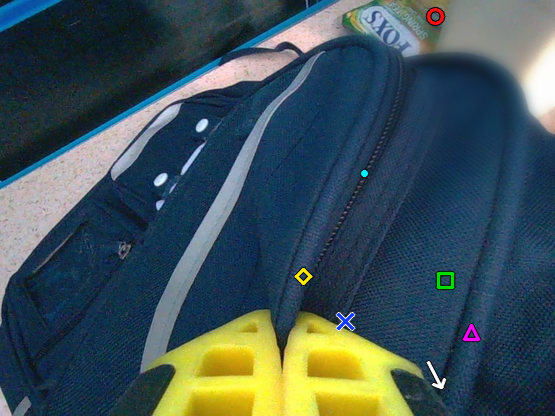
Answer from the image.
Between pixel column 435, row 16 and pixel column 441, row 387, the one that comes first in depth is pixel column 441, row 387.
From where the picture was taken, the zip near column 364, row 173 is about 91 millimetres away.
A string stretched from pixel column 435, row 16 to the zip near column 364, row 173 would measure 427 millimetres.
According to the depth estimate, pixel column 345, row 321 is 89 millimetres from the camera.
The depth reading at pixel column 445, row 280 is 86 millimetres.
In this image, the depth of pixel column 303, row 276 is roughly 81 millimetres.
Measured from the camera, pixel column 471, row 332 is 81 millimetres away.
